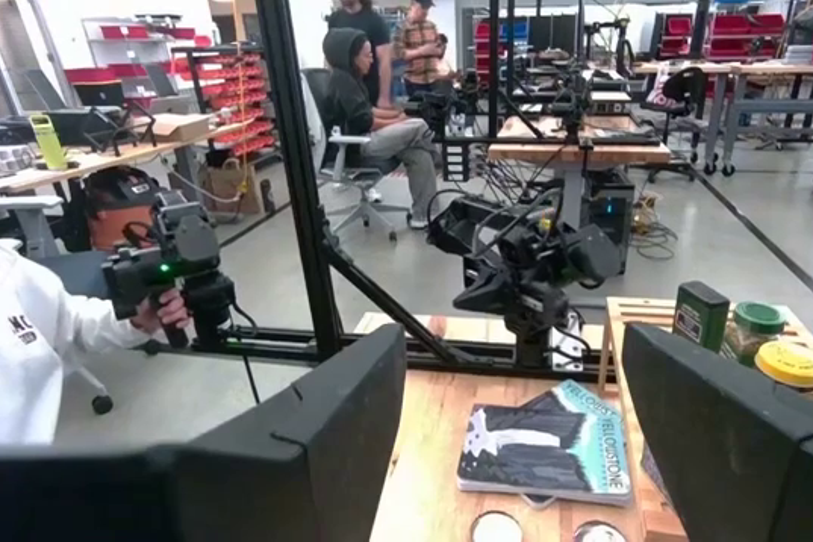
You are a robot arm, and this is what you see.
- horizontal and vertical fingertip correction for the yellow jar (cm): right: 25.3, down: 16.0
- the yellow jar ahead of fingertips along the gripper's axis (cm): 25.2
